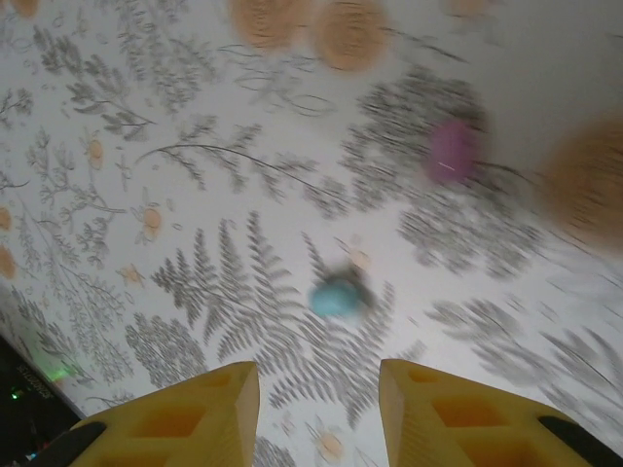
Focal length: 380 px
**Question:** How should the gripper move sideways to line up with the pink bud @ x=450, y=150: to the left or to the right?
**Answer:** Right.

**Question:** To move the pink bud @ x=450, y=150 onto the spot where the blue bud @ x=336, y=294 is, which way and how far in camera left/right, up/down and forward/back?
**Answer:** Left by 3.6 centimeters, down by 5.4 centimeters, forward by 3.7 centimeters.

